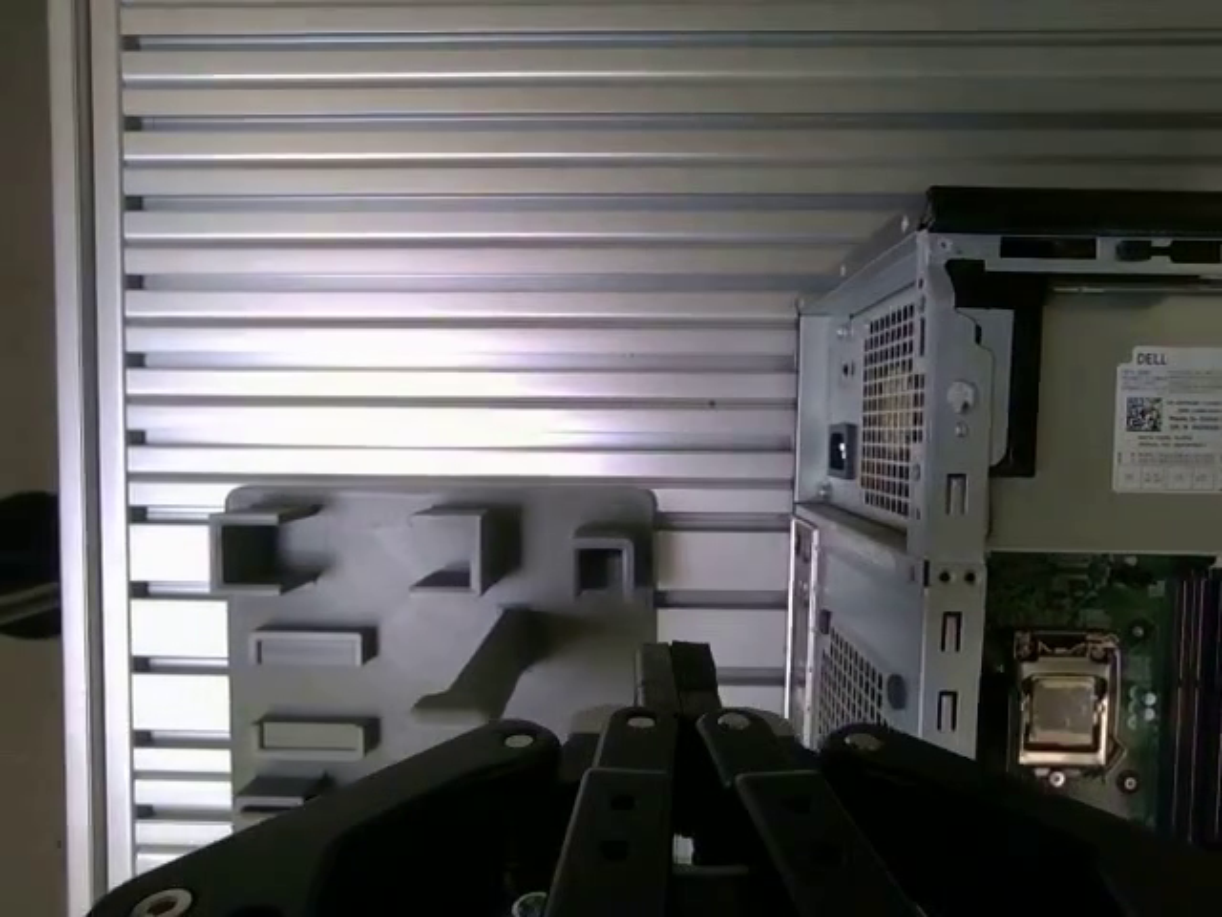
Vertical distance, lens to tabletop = 14.8 inches
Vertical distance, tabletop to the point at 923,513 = 6.6 inches
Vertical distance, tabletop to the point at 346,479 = 0.0 inches
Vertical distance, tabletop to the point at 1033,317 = 6.5 inches
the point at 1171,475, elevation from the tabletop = 6.0 inches
